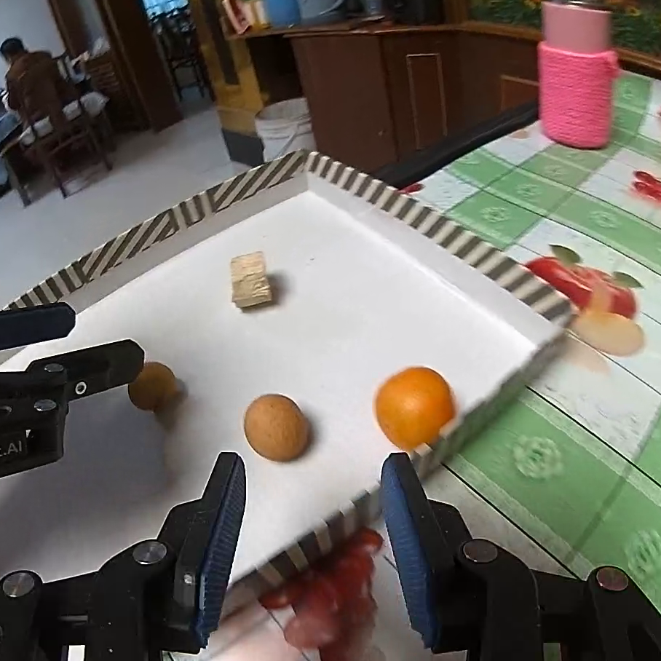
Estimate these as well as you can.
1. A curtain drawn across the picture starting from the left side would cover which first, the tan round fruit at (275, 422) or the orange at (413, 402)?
The tan round fruit
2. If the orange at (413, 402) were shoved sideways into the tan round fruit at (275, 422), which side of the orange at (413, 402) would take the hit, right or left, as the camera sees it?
Left
